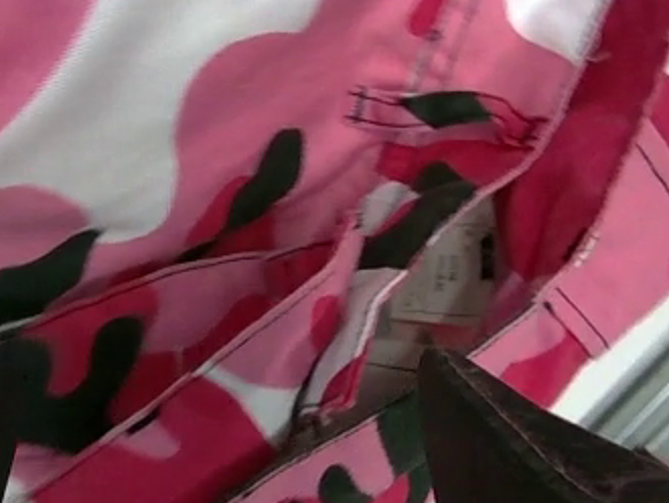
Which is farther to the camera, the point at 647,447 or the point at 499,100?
the point at 647,447

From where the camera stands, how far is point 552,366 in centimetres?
30.0

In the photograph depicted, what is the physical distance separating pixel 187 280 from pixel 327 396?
0.159 ft

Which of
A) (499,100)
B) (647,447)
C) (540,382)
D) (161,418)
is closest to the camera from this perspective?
(161,418)

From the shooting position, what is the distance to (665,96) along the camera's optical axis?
267 mm

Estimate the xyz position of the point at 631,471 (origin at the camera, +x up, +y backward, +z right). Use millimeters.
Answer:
(-24, -90, 32)

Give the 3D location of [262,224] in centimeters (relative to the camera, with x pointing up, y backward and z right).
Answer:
(0.7, -21.6, -2.0)

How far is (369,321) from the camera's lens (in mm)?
192

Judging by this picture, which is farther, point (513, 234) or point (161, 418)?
point (513, 234)

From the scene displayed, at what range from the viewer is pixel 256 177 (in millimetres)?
205

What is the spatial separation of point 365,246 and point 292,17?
5.7cm

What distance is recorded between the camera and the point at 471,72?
22.6 cm

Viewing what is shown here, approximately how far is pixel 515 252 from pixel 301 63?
7.6 cm

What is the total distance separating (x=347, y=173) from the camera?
224mm

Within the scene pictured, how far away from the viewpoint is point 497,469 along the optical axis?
104 mm

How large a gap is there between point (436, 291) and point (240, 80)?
3.79 inches

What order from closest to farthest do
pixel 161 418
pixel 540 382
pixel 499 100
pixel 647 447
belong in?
pixel 161 418, pixel 499 100, pixel 540 382, pixel 647 447

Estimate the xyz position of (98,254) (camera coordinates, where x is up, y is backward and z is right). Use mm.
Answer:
(-1, -192, -58)

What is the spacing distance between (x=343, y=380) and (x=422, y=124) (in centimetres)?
7.5

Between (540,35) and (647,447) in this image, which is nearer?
(540,35)

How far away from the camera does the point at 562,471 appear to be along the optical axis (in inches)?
3.52

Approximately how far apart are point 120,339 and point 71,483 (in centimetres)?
3.9

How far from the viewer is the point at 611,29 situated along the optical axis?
225 millimetres
